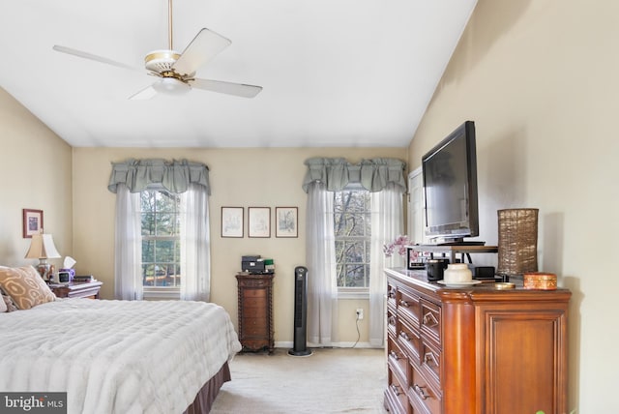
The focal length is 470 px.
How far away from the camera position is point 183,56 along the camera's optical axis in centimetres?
265

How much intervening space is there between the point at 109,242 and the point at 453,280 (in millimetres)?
4861

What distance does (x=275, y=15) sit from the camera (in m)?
3.50

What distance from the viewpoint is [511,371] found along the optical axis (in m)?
1.96

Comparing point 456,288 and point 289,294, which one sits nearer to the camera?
point 456,288

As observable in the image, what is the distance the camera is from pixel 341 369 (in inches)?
188

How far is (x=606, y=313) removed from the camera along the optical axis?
5.97 ft

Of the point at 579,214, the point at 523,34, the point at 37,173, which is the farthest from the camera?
the point at 37,173

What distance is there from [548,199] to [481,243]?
0.43 m

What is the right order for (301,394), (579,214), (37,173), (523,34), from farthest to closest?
(37,173)
(301,394)
(523,34)
(579,214)

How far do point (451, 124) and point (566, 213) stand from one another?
1.91 m

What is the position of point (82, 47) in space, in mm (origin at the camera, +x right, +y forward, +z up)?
(-1879, 3924, 1318)

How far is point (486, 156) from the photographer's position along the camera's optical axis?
10.3 feet

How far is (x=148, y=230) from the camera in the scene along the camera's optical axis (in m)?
5.96

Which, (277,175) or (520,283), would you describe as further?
(277,175)

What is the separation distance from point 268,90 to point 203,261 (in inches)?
90.2

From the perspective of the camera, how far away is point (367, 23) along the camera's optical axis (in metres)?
3.53

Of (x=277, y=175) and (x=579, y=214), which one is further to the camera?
(x=277, y=175)

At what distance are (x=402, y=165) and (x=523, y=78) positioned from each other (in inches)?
123

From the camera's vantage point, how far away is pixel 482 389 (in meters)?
1.98

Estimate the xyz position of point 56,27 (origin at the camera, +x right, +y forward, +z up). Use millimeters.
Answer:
(-1982, 3711, 1406)

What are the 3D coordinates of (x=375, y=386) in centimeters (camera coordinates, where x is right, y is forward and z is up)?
(60, 426, -161)

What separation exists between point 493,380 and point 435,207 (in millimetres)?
1354
